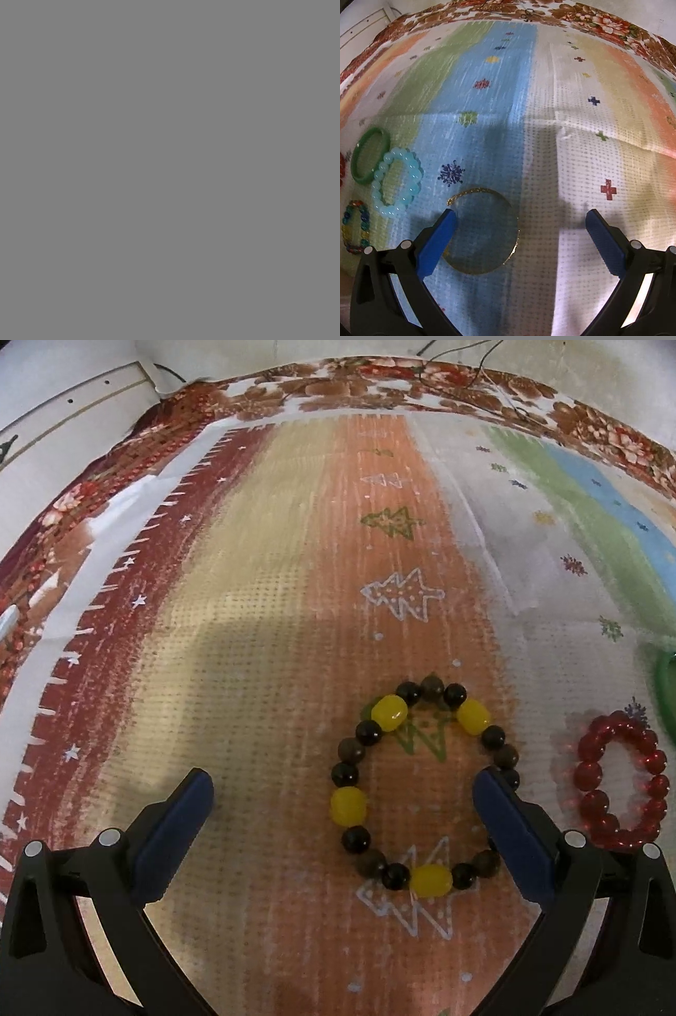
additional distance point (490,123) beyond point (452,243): 0.044m.
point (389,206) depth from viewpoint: 0.116m.
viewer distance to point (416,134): 0.148m.
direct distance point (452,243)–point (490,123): 0.112m.
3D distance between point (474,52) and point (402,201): 0.255m.
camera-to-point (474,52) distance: 0.221m.
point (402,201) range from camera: 0.118m.
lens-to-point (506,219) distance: 0.113m.
